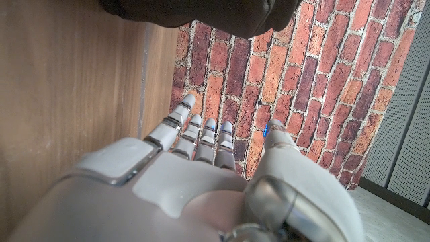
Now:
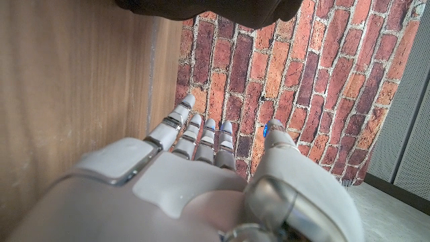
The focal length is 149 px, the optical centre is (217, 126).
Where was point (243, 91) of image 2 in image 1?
[240, 95]
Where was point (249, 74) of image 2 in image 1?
[246, 78]
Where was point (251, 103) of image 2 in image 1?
[248, 107]
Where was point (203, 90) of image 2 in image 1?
[199, 93]
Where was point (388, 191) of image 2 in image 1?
[382, 195]
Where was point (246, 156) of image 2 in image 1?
[242, 159]
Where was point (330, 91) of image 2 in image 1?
[328, 97]
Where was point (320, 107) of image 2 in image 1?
[317, 112]
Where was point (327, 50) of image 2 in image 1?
[326, 54]
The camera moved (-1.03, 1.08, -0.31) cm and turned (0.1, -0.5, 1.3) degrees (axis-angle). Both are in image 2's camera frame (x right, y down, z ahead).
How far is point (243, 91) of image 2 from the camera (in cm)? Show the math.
Match in image 1: (240, 95)
Lens distortion: small
Corrected for the turn = (240, 95) rotated by (-0.1, 0.5, -1.3) degrees = (241, 95)
Shift in y = 95 - 91 = 4 px, too small to triangulate
Depth ≈ 56.6 cm
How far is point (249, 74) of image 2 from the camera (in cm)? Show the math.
Match in image 1: (246, 78)
Lens distortion: small, but non-square pixels can throw off triangulation
Depth ≈ 55.3 cm
